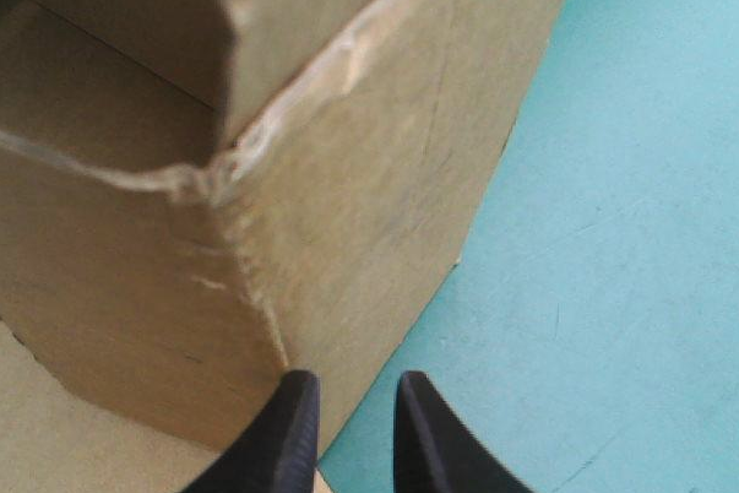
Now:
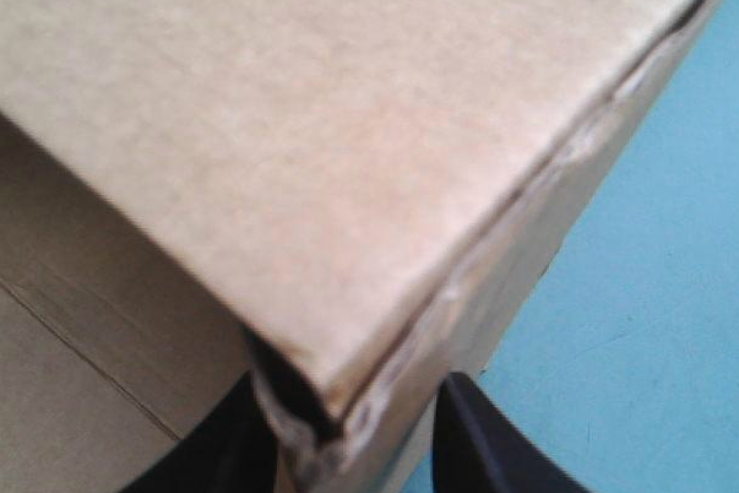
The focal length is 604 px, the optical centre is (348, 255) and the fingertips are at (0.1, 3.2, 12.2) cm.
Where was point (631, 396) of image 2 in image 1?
[599, 282]
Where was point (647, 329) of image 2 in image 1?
[616, 217]
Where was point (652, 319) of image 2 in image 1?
[621, 207]
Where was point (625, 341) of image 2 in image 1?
[595, 229]
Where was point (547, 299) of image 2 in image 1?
[517, 193]
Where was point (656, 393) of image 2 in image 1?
[624, 277]
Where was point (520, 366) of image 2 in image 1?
[490, 258]
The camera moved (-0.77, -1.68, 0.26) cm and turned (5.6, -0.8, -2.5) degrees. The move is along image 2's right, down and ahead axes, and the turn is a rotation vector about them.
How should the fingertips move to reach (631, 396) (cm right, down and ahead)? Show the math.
Same point in image 1: (599, 282)
Lens distortion: small
Without the rotation = (599, 282) rotated by (-5.6, 0.8, 2.5) degrees = (609, 353)
Shift in y = 353 - 396 = -43 px
Pixels from centre = 353 - 255 = 98 px
Depth = (focal length × move down - pixels from centre × move ahead) / shift = (604 × (-1.68) - 98 × 0.26) / (-43) = (-1014.72 - 25.48) / (-43) = -1040.2 / (-43) = 24.2 cm
Right of the camera = (x - centre x) × depth / focal length = (631 - 348) × 24.2 / 604 = 11.3 cm
Down from the camera = (y - centre y) × depth / focal length = (396 - 255) × 24.2 / 604 = 5.6 cm
From the fingertips = (right, down, depth) - fingertips = (11.3, 5.6, 24.2) - (0.1, 3.2, 12.2) = (11.2, 2.4, 12.0) cm
Would closing now pinch that exact spot? no
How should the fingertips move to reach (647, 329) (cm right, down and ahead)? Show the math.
Same point in image 1: (616, 217)
Lens distortion: small
Without the rotation = (616, 217) rotated by (-5.6, 0.8, 2.5) degrees = (626, 288)
Shift in y = 288 - 329 = -41 px
Pixels from centre = 288 - 255 = 33 px
Depth = (focal length × move down - pixels from centre × move ahead) / shift = (604 × (-1.68) - 33 × 0.26) / (-41) = (-1014.72 - 8.58) / (-41) = -1023.3 / (-41) = 25.0 cm
Right of the camera = (x - centre x) × depth / focal length = (647 - 348) × 25.0 / 604 = 12.4 cm
Down from the camera = (y - centre y) × depth / focal length = (329 - 255) × 25.0 / 604 = 3.1 cm
From the fingertips = (right, down, depth) - fingertips = (12.4, 3.1, 25.0) - (0.1, 3.2, 12.2) = (12.3, -0.1, 12.8) cm
Would closing now pinch that exact spot? no
